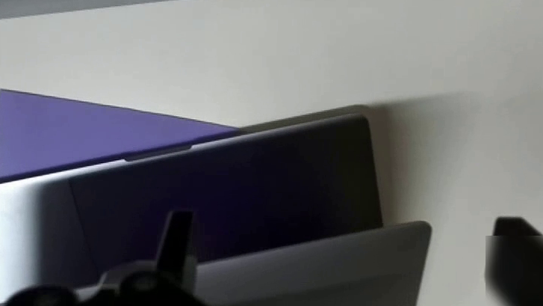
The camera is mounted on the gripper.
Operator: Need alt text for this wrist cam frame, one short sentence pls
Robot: Flat dark, grey and purple panels against a pale background, with black gripper parts at the bottom.
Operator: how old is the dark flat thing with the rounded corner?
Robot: can't tell its age from a photo
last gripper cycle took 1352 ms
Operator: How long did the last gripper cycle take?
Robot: The last gripper cycle took 1352 ms.
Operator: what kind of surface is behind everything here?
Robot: a plain off-white surface
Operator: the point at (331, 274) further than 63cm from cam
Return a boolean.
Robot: False
